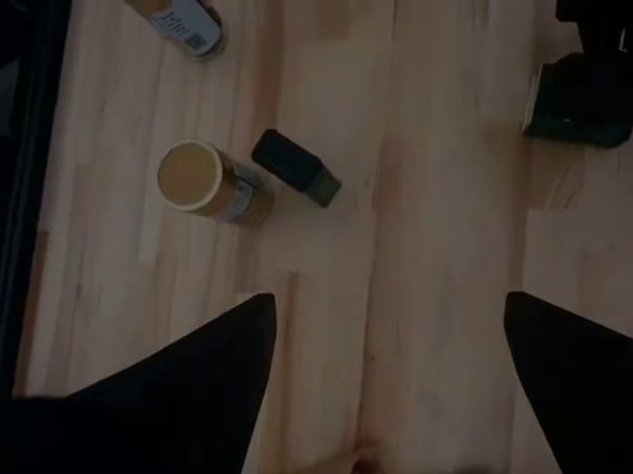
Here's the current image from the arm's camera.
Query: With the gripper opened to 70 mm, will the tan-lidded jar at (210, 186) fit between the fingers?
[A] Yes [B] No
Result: A
